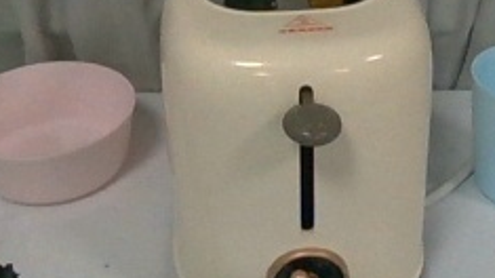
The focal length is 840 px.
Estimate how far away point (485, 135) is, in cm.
49.8
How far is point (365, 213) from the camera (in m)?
0.390
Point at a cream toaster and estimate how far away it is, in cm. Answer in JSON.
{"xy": [295, 104], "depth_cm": 35.9}
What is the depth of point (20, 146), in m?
0.574
